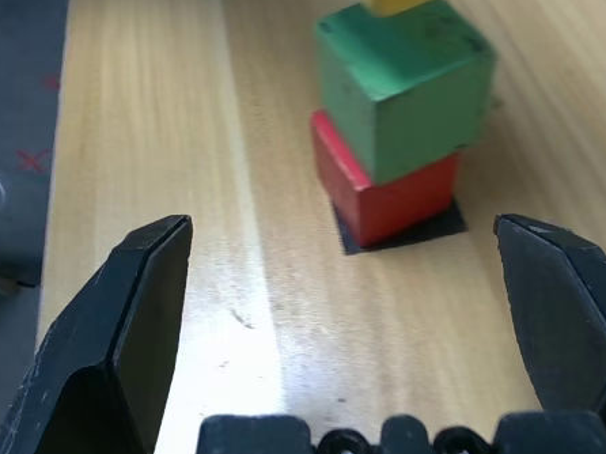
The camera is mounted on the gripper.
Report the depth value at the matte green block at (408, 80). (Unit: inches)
5.9 inches
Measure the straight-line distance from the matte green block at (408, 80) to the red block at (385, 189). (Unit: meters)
0.044 meters
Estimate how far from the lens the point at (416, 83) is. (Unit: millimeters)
148 millimeters
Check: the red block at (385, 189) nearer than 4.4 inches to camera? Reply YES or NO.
NO
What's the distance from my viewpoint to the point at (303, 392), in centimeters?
18.0 centimeters
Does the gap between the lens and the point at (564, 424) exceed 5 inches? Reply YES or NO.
NO
